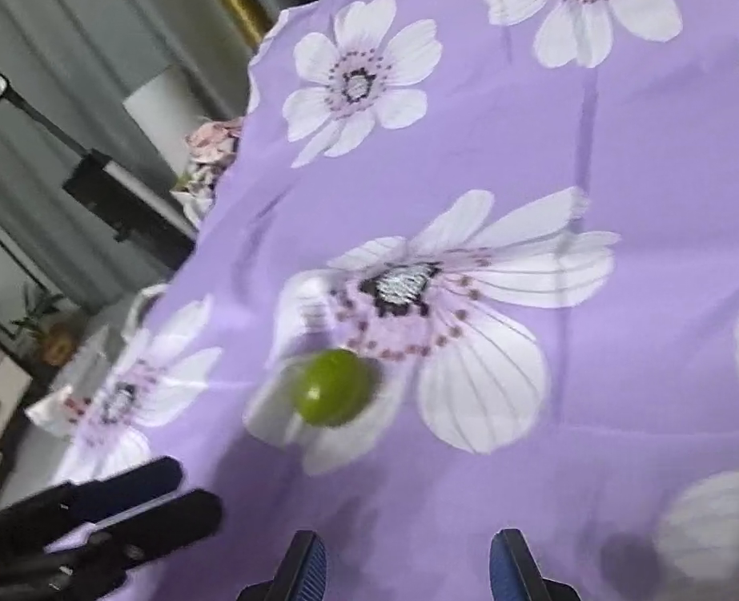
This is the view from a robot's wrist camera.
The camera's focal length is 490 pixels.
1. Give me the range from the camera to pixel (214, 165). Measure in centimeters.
74.0 cm
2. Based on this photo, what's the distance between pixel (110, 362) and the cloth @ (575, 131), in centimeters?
84.2 cm
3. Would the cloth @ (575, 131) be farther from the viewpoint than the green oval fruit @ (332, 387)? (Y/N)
Y
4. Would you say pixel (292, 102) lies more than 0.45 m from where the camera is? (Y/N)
Y
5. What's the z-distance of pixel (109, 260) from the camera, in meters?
1.859 m
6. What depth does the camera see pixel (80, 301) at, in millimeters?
2112 mm
